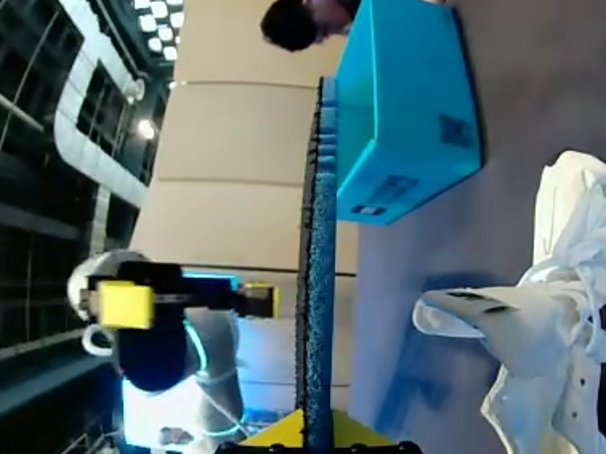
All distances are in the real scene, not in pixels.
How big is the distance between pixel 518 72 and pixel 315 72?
7.673 ft

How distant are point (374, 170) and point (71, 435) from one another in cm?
659.6

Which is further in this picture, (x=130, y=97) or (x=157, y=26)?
(x=130, y=97)

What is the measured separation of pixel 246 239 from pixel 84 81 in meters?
4.575

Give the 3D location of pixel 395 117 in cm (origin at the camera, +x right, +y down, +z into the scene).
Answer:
(10.2, -12.8, 36.4)

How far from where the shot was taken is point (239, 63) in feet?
7.683

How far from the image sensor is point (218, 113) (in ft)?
7.676

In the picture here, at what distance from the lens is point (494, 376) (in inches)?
11.59

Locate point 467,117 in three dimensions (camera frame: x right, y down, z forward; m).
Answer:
(0.203, -0.147, 0.379)

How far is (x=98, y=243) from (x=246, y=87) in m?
4.500

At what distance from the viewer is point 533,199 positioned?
277 mm

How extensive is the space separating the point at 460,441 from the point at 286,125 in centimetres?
228.5

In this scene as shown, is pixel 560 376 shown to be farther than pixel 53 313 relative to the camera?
No

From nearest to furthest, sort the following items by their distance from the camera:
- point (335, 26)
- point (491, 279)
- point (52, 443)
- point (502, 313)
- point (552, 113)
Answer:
point (502, 313)
point (552, 113)
point (491, 279)
point (335, 26)
point (52, 443)

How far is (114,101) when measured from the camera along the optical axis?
528.2 cm

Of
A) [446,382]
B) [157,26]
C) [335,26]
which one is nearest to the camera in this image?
[446,382]

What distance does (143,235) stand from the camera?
6.483 feet

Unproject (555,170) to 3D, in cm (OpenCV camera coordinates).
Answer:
(17.9, -4.9, 19.2)

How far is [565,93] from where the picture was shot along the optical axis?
0.748 feet

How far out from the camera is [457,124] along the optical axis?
0.375 m

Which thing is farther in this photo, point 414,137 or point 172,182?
point 172,182

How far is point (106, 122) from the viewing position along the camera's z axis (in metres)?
5.191

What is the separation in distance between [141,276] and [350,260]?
1.822 metres
